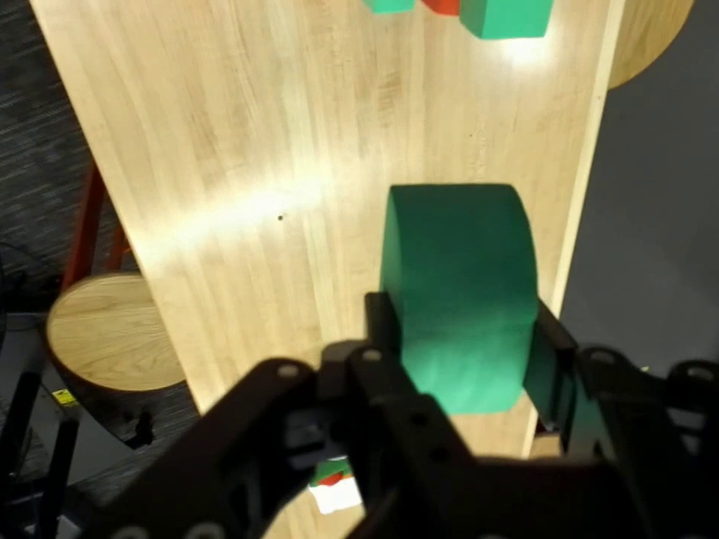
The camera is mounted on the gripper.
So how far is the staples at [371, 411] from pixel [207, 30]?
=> I can't spot any staples.
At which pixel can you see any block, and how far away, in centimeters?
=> [464, 276], 14.4 cm
